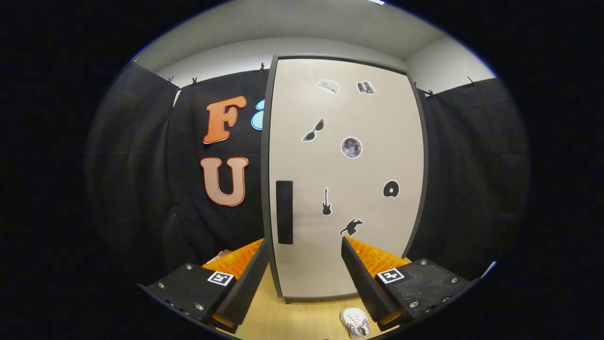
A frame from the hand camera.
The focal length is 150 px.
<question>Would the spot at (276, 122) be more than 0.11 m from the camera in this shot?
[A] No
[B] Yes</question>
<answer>B</answer>
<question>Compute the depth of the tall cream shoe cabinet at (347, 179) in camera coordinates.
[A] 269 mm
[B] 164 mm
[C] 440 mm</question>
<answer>A</answer>
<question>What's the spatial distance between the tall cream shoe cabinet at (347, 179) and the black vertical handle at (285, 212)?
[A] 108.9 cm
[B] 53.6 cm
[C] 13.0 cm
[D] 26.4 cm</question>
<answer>C</answer>
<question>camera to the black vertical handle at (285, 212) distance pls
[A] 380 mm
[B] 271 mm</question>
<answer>B</answer>
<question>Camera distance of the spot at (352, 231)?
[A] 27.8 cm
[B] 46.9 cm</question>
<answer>A</answer>
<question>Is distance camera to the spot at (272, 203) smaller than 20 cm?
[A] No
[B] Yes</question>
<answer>A</answer>
